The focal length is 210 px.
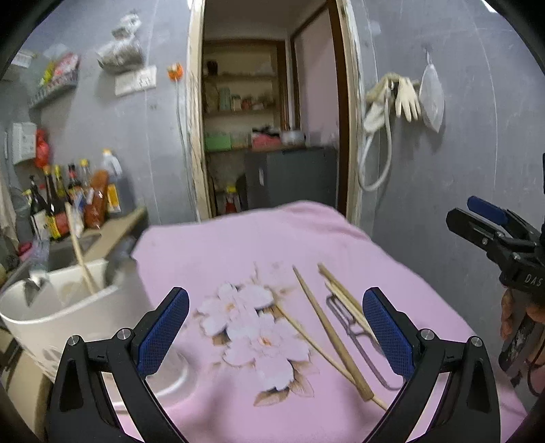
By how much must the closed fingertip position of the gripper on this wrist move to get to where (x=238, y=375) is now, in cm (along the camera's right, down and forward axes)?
(-3.3, 10.3, 3.1)

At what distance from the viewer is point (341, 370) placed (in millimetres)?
162

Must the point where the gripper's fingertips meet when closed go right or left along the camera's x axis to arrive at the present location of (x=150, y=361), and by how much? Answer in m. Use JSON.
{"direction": "left", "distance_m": 0.048}

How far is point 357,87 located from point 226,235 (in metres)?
0.904

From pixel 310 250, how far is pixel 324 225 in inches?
3.50

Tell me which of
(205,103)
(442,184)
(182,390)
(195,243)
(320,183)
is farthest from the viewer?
(205,103)

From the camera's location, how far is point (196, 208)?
0.780m

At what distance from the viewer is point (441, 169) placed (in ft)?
1.870

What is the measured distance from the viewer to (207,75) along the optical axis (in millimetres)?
1525

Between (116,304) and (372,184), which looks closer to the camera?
(116,304)

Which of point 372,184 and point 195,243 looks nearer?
point 195,243

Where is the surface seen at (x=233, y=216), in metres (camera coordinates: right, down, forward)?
(-0.098, -0.032, 0.509)

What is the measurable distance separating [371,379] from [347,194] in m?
0.970

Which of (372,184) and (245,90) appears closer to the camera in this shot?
(372,184)

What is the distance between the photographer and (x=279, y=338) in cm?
20.5

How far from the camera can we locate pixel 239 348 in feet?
0.626

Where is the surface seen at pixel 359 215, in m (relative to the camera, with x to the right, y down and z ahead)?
(0.441, -0.072, 1.011)

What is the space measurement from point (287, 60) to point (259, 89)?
437 mm

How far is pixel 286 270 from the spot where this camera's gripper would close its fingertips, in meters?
0.198

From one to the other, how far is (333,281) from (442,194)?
665mm

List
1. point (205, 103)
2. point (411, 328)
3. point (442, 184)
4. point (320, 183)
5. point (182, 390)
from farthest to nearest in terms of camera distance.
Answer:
point (205, 103) > point (320, 183) > point (442, 184) > point (182, 390) > point (411, 328)

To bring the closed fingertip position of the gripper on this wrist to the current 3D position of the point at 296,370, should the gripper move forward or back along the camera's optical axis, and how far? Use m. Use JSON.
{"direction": "forward", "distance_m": 0.036}

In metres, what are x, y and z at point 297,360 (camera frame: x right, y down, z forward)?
(0.024, 0.130, 0.178)

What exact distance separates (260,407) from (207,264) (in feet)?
0.821

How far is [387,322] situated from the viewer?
75 mm

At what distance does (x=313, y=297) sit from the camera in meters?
0.265

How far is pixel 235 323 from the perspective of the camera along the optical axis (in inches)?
8.82
